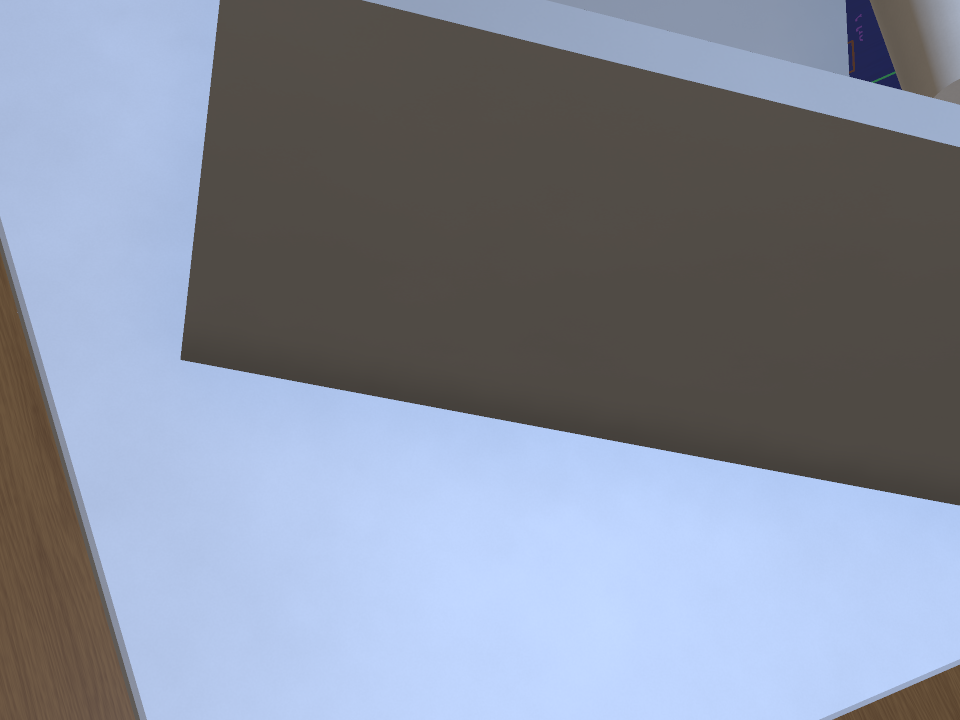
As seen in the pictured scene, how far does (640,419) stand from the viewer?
19.52 inches

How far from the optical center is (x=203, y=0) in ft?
1.821

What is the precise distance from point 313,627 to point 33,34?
271 millimetres

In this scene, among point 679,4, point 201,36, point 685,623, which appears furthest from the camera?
point 679,4

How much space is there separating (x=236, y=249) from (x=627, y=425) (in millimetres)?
177

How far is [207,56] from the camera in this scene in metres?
0.544

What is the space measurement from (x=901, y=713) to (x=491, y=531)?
3.946 feet

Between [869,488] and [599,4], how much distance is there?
25.8 cm

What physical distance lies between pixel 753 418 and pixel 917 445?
67 millimetres

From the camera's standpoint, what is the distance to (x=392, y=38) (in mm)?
309

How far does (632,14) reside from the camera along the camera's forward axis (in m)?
0.611

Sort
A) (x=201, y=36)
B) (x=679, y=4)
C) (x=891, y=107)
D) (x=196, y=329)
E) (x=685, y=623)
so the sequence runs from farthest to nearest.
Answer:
(x=679, y=4), (x=201, y=36), (x=685, y=623), (x=196, y=329), (x=891, y=107)

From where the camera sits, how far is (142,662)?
0.436 meters

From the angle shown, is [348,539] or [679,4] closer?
[348,539]

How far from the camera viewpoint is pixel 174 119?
0.527 m

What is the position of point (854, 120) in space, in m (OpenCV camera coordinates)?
(0.094, -0.060, 0.321)

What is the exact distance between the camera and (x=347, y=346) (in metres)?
0.461

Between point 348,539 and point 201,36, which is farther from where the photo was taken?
point 201,36

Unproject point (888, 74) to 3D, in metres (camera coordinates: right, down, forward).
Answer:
(0.181, -0.126, 0.565)

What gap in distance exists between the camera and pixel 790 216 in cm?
36.2

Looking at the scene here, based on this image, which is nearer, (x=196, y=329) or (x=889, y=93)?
(x=889, y=93)

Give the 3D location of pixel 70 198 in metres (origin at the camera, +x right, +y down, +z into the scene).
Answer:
(-0.160, -0.063, 0.500)

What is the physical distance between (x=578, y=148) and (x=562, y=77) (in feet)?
0.097
